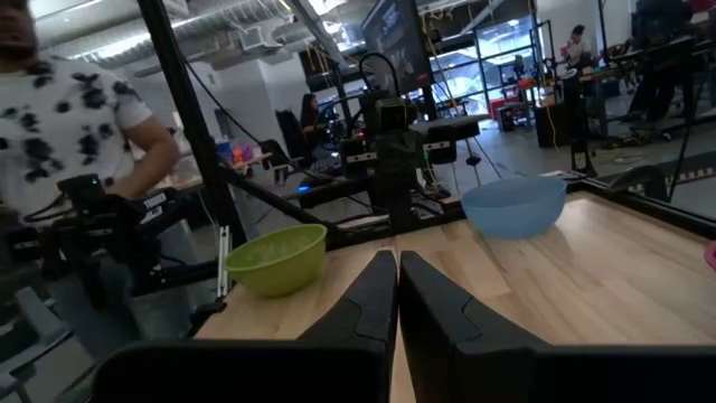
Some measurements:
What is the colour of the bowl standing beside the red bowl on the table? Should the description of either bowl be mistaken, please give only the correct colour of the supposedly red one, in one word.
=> Green.
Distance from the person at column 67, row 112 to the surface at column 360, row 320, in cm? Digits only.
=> 105
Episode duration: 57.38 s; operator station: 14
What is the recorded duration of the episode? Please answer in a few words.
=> 57.38 seconds
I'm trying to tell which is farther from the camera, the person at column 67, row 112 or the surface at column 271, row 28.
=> surface at column 271, row 28
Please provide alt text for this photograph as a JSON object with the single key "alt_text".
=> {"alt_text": "A robot's black gripper above a light wooden table with a green bowl and a blue bowl, in a busy workshop."}
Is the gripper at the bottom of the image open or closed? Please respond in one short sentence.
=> The gripper is closed.
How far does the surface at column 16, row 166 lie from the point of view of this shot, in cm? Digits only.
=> 81
